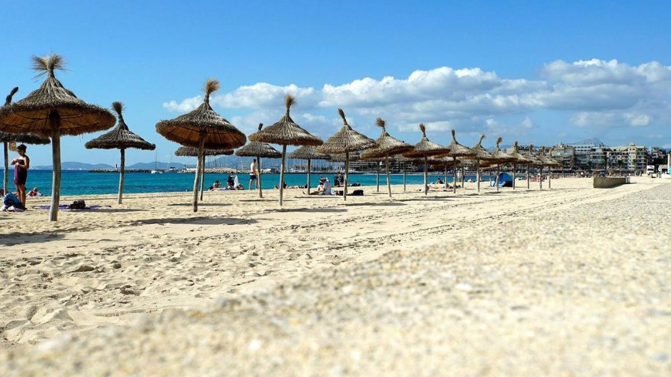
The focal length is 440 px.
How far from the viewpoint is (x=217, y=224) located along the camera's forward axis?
772cm

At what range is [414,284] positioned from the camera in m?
2.27

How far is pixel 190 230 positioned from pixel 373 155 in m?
12.7

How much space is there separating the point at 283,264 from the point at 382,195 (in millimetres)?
13853

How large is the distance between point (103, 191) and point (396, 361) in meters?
33.3

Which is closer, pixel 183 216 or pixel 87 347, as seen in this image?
pixel 87 347

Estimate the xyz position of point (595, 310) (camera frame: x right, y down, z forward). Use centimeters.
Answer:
(110, 52, 186)

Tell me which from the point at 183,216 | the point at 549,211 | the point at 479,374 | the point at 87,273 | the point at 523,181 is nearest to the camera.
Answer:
the point at 479,374

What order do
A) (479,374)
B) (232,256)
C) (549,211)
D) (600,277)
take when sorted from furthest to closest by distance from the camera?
(549,211), (232,256), (600,277), (479,374)

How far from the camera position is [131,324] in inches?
70.0

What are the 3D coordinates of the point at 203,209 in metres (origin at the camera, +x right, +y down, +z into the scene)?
(-3.38, 0.53, 11.12)

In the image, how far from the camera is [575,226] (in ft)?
15.0

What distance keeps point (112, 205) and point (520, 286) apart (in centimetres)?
1181

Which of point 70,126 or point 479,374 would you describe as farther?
point 70,126

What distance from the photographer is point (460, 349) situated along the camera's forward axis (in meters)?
1.48

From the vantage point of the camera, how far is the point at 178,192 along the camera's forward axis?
20.1 meters

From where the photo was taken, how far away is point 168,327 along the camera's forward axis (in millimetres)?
1701

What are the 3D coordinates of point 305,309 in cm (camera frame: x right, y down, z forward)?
(-13, 53, 190)

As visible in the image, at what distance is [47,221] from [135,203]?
5.16 metres

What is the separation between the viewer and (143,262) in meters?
4.60

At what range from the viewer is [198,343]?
1546 millimetres

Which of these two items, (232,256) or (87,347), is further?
(232,256)

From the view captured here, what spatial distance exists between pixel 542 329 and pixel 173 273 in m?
3.45
